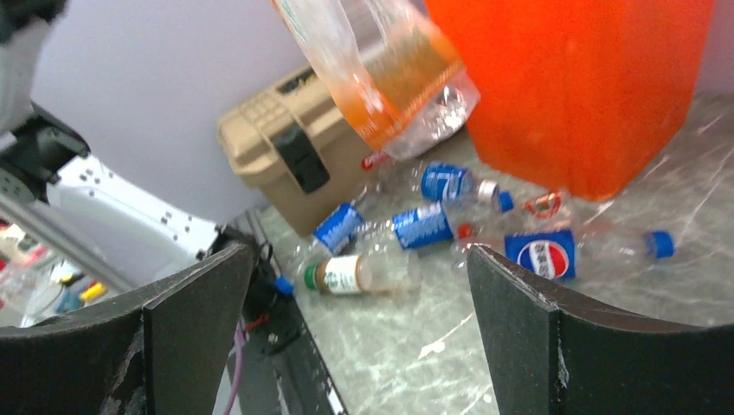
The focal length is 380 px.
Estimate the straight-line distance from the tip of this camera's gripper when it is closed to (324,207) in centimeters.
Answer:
51.5

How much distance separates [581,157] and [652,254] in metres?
0.138

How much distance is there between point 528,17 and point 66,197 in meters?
0.565

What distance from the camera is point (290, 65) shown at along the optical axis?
0.750 metres

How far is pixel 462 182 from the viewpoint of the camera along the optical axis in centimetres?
56.5

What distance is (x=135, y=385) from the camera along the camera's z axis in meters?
0.078

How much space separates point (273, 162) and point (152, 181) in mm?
330

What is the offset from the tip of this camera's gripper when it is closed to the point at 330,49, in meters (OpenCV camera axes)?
(-0.014, -0.088, 0.016)

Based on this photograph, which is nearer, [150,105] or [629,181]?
[629,181]

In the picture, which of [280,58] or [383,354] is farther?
[280,58]

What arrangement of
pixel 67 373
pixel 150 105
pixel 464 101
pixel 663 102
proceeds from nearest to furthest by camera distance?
pixel 67 373 → pixel 464 101 → pixel 663 102 → pixel 150 105

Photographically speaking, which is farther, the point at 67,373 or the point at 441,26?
the point at 441,26

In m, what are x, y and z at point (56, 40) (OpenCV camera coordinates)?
(-0.494, -0.258, 0.578)

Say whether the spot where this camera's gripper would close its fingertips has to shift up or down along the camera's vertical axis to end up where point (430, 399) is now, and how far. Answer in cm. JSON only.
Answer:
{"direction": "down", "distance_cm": 19.2}

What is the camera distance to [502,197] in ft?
1.698

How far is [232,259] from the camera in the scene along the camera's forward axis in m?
0.130

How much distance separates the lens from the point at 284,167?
1.888 feet

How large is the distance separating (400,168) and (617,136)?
0.324m

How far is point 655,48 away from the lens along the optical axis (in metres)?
0.402

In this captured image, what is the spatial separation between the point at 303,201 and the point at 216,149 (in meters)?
0.261

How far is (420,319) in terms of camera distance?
482mm

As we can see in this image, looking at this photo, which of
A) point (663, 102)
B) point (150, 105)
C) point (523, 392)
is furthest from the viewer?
point (150, 105)

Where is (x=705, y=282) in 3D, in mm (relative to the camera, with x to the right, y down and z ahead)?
(344, 79, 385)

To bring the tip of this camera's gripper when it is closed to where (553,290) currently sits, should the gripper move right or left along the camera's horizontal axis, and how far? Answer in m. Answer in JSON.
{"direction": "right", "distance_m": 0.051}

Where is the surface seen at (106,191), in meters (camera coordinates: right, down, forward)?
(-0.330, -0.018, 0.460)

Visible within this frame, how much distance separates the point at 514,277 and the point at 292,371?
0.467 m

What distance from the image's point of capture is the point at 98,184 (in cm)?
45.8
